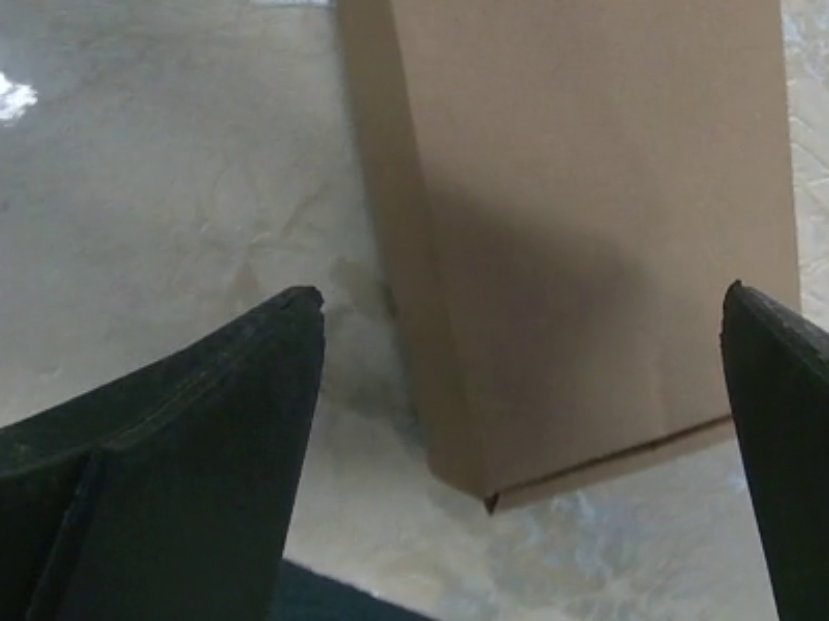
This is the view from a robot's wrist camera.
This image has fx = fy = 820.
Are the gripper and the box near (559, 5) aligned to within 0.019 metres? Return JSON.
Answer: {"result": false}
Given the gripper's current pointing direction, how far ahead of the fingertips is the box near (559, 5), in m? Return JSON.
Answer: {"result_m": 0.047}
